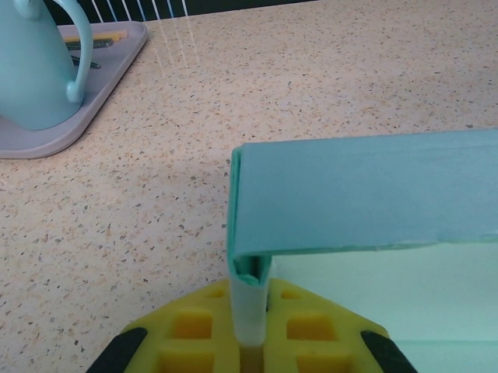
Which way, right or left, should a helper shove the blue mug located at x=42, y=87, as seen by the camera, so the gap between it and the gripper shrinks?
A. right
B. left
A.
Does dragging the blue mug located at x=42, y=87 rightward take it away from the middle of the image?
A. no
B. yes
A.
